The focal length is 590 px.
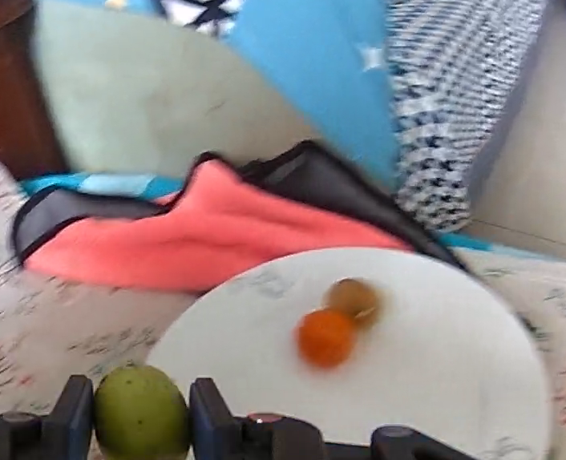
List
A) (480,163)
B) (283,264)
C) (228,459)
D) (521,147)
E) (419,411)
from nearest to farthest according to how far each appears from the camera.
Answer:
(228,459)
(419,411)
(283,264)
(480,163)
(521,147)

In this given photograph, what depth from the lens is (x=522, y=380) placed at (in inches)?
10.49

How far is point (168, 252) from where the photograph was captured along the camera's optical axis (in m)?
0.371

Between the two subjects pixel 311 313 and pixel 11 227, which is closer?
pixel 311 313

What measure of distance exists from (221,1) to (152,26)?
69 mm

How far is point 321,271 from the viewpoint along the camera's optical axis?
0.344 meters

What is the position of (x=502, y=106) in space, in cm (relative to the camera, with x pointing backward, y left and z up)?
(-84.4, -33.6, 18.1)

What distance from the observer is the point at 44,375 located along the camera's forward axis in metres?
0.319

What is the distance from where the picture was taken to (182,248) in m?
0.369

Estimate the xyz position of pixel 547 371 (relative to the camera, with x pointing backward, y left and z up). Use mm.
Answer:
(-292, -145, -72)

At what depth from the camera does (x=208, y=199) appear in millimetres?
388

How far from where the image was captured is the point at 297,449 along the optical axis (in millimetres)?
89

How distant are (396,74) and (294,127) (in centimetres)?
10.7

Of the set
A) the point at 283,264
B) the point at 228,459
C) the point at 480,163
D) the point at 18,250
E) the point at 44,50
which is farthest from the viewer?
the point at 480,163

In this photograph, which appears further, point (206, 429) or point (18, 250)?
point (18, 250)

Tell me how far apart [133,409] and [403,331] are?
0.210m

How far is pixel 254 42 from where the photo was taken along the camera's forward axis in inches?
14.90

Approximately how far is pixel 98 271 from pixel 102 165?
0.186 m

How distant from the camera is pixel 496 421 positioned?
255mm

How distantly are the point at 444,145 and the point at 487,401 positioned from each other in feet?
0.869

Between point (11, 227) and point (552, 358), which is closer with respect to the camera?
point (552, 358)

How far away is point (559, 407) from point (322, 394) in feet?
0.413

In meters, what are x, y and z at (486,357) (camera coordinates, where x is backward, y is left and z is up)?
(-0.285, -0.105, -0.061)
